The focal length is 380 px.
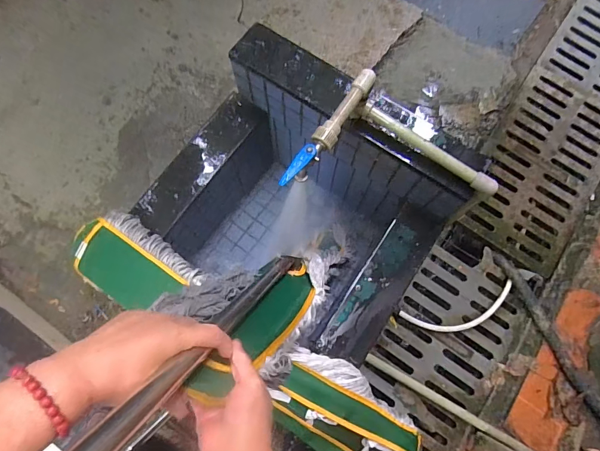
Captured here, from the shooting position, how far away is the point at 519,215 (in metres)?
1.28

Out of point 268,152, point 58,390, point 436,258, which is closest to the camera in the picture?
point 58,390

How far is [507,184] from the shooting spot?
1289mm

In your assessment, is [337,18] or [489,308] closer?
[489,308]

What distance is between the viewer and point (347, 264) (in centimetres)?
116.2

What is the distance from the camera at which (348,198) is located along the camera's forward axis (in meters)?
1.15

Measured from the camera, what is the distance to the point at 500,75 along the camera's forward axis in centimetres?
135.3

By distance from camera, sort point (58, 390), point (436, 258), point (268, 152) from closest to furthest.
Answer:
point (58, 390) → point (268, 152) → point (436, 258)

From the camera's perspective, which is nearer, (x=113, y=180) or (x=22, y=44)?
(x=113, y=180)

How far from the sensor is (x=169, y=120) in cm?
128.6

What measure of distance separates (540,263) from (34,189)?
5.362ft

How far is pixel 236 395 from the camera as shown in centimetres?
38.3

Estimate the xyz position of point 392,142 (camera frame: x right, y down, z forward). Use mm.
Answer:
(192, -172, 793)

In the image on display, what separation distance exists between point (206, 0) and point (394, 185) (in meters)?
1.04

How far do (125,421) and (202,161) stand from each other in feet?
2.44

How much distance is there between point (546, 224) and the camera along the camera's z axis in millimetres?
1242

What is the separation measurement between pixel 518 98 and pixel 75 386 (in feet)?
4.97

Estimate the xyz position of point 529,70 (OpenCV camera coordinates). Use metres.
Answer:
(0.823, -0.558, 1.376)

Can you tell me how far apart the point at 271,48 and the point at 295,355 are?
0.65 m

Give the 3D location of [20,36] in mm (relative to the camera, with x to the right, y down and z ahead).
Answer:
(-992, -672, 1358)

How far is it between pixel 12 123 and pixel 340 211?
1120 mm

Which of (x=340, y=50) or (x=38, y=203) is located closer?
(x=38, y=203)

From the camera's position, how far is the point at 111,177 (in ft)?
3.99
